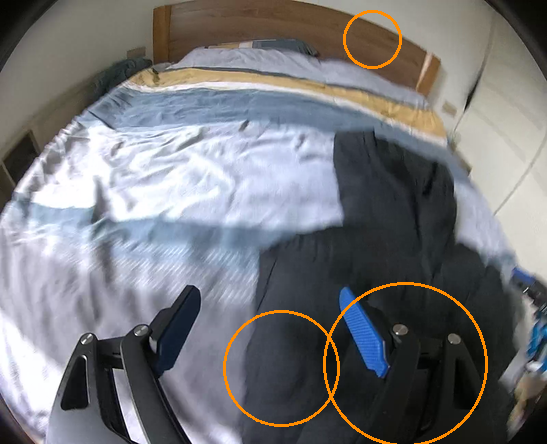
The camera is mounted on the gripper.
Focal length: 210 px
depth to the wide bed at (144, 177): 329 mm
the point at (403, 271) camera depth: 240 mm
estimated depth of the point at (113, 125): 435 mm
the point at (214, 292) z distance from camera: 233 mm
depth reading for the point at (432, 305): 223 mm
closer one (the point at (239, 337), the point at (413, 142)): the point at (239, 337)
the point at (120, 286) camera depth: 209 mm
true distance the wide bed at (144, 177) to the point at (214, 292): 257 mm
